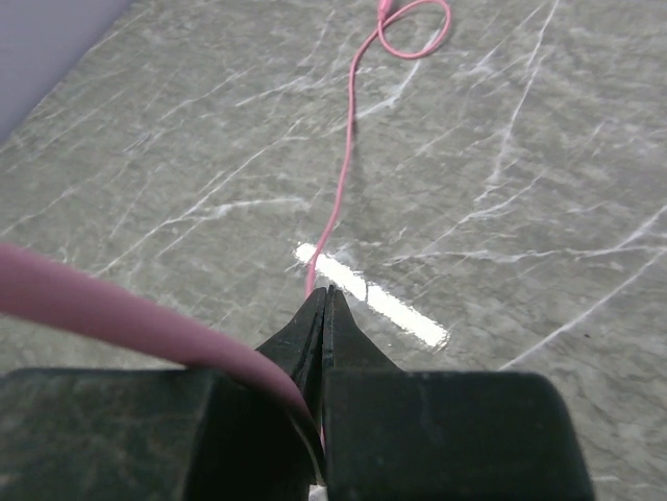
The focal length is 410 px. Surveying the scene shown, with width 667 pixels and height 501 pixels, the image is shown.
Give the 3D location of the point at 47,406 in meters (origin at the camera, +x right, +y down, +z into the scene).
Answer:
(-0.024, 0.013, 0.033)

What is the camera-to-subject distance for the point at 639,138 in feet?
1.027

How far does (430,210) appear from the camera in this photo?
34.1cm

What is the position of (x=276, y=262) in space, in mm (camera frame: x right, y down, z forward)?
(-57, 13, 365)

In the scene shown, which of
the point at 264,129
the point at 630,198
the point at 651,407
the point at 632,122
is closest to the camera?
the point at 651,407

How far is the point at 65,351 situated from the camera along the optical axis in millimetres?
395

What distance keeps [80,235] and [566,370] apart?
483 millimetres

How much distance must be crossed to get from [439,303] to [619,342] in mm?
119

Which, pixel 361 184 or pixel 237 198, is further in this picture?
pixel 237 198

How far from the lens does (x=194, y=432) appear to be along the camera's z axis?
3.1cm

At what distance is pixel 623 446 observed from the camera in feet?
0.807

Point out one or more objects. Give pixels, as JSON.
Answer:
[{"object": "pink cord", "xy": [341, 182]}]

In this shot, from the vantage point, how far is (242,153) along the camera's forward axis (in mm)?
426

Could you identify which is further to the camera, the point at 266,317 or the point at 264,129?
the point at 264,129

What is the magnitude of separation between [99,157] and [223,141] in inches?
6.83

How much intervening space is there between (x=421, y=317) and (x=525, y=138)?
0.573ft

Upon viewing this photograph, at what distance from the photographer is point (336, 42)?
44.9cm

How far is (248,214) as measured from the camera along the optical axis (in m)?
0.393
